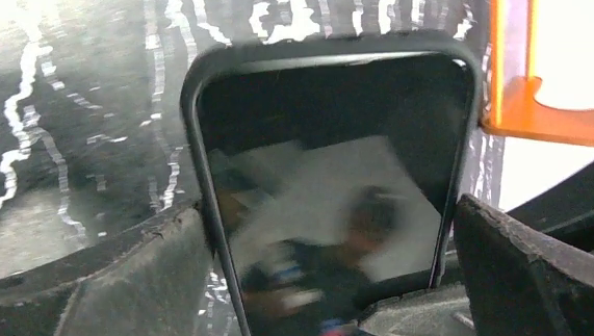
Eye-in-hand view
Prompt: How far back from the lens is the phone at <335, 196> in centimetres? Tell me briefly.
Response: In camera coordinates, the phone at <335, 196> has a depth of 12.9 cm.

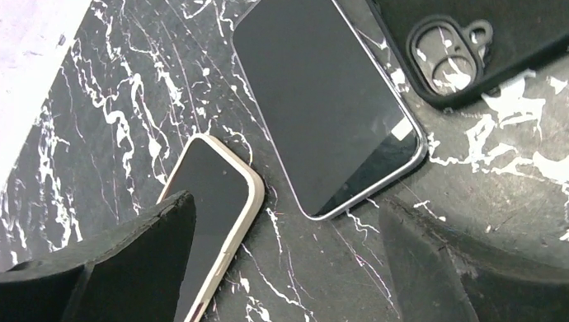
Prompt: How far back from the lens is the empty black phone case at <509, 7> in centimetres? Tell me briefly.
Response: In camera coordinates, the empty black phone case at <509, 7> has a depth of 14.1 cm.

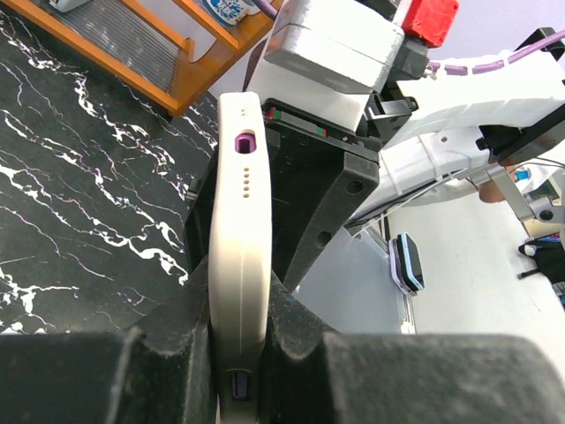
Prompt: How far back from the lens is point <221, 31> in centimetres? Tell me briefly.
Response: In camera coordinates, point <221, 31> has a depth of 47.9 cm.

